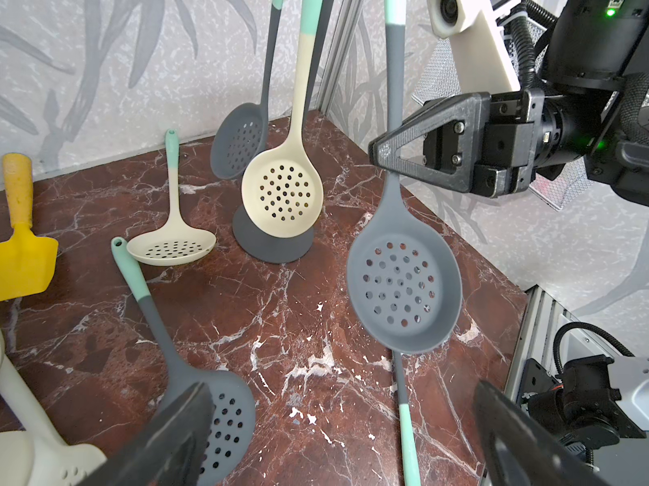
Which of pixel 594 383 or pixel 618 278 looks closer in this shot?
pixel 594 383

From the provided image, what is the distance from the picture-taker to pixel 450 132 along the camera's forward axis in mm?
200

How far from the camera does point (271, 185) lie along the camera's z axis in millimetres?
356

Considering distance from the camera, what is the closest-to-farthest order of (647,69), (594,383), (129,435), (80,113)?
(647,69), (129,435), (594,383), (80,113)

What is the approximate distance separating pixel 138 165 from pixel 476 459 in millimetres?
674

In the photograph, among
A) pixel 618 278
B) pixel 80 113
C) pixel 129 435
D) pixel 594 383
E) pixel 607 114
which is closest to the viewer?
pixel 607 114

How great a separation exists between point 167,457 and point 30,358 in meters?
0.35

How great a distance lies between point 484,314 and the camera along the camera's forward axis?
52.8 cm

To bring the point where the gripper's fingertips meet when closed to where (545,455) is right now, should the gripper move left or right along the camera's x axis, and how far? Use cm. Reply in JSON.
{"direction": "right", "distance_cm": 4.4}

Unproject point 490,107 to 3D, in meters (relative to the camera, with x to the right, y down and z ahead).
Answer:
(0.123, -0.094, 0.192)

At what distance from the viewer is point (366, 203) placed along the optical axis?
2.014 ft

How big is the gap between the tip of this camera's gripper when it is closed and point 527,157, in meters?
0.19

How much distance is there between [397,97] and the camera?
19.0 centimetres

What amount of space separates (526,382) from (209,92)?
771mm

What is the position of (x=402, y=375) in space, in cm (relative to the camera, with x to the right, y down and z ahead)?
(11.5, 18.2, 39.4)

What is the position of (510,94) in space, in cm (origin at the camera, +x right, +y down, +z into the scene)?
(13.1, -9.7, 18.2)

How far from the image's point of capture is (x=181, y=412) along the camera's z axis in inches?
3.25

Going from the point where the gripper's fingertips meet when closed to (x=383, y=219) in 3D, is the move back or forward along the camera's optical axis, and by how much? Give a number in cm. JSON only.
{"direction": "forward", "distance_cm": 12.6}

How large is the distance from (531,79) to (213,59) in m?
0.53

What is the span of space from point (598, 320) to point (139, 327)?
0.88 m

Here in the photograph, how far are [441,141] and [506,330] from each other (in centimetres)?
47.5

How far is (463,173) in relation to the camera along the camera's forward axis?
20.2 cm

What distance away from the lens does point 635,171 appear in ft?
0.62

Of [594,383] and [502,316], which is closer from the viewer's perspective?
[594,383]

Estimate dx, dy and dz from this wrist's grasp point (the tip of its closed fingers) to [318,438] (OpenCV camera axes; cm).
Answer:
(-1.3, 17.1, 23.8)

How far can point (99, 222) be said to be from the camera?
1.340 feet

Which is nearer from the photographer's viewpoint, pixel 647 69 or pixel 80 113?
pixel 647 69
